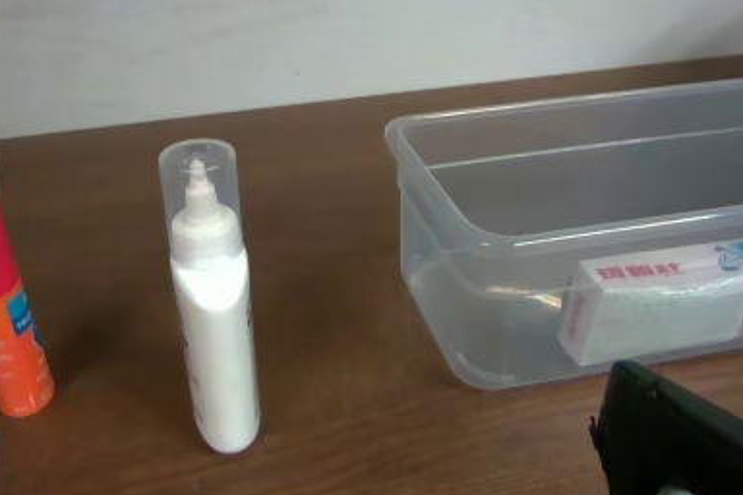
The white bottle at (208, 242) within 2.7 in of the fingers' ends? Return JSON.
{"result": false}
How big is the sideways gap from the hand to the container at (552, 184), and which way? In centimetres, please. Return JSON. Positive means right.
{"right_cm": 16.0}
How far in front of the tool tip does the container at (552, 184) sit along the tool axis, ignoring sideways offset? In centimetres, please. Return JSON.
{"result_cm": 28.7}
